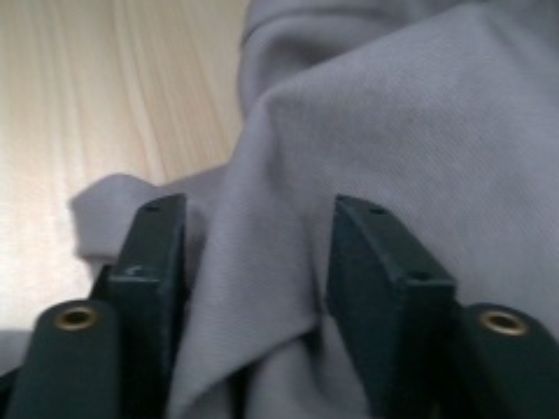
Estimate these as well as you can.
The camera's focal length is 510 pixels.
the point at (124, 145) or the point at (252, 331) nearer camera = The point at (252, 331).
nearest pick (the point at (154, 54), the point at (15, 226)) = The point at (15, 226).
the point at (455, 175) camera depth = 12.2 cm.
